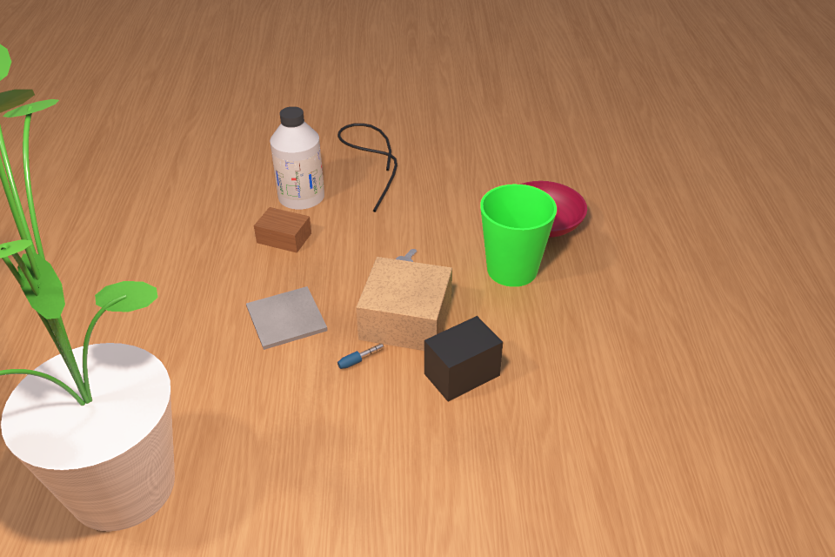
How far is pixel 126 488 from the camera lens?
0.69 meters

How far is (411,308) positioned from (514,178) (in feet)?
1.15

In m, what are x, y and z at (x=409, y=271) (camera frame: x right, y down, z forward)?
(-0.009, -0.007, 0.927)

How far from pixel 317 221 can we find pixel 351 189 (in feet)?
0.27

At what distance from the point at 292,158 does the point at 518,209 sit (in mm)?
296

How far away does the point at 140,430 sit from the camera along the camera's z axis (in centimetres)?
67.2

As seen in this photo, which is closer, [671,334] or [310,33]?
[671,334]

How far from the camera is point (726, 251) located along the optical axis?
1.03 m

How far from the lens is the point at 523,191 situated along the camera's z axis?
976 millimetres

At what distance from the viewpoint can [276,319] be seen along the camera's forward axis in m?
0.94

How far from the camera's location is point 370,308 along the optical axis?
2.895ft

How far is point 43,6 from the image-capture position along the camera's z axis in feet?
5.22

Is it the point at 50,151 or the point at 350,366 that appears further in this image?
the point at 50,151

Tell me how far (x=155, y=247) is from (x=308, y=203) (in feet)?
0.67

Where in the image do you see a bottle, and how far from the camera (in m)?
(297, 161), 1.051 m

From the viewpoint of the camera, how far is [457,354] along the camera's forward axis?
32.73 inches

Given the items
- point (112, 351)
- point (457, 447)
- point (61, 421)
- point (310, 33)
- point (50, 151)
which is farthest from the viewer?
point (310, 33)

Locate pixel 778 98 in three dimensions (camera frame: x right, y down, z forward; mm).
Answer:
(582, -289, 1317)
